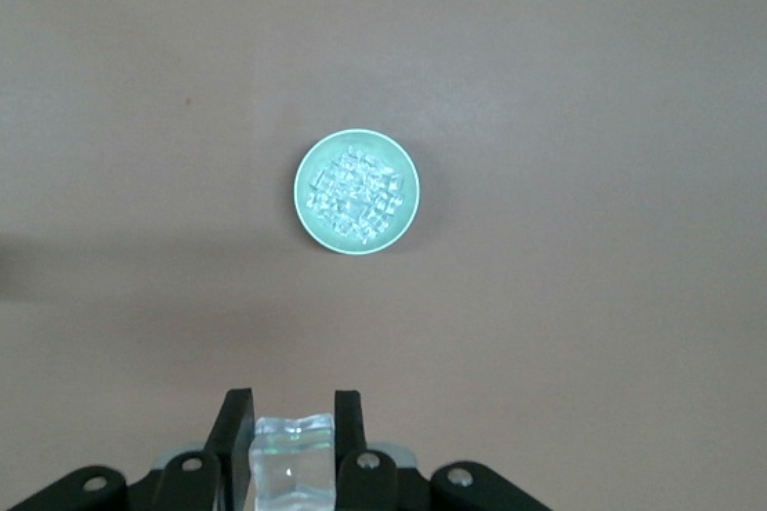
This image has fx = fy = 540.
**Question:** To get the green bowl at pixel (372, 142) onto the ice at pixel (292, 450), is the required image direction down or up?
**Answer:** Down

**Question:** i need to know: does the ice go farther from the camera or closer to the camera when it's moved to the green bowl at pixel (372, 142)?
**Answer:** Farther

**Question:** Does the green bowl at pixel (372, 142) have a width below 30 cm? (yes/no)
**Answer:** Yes

